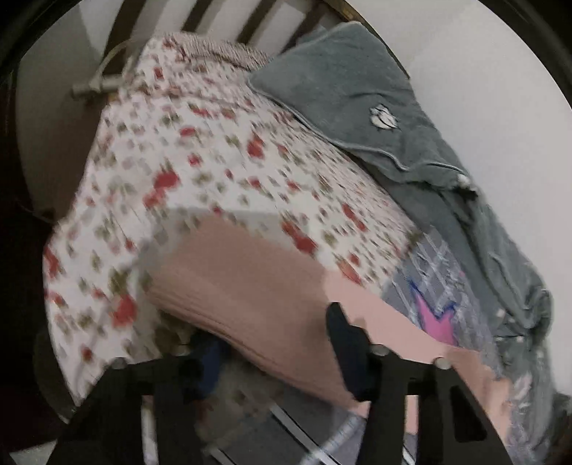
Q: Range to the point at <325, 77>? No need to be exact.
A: 34 cm
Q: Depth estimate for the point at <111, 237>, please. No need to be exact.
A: 11 cm
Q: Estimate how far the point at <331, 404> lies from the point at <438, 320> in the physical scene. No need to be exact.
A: 19 cm
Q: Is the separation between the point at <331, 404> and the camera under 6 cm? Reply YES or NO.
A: NO
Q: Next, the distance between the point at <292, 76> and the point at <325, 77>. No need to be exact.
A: 6 cm
